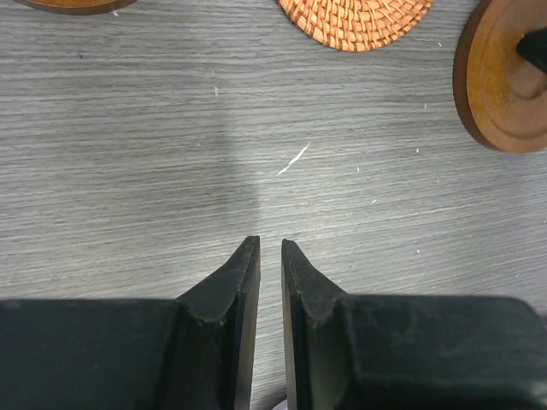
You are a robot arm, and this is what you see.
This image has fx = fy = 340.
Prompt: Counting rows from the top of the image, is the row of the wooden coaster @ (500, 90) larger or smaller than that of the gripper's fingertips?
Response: Smaller.

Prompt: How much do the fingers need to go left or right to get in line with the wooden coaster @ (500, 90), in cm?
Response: Right: 14.2 cm.

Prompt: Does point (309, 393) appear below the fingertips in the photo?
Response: Yes.

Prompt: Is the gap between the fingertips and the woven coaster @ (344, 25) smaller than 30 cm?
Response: Yes.

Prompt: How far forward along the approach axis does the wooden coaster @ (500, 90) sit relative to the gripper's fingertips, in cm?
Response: 10.5 cm.

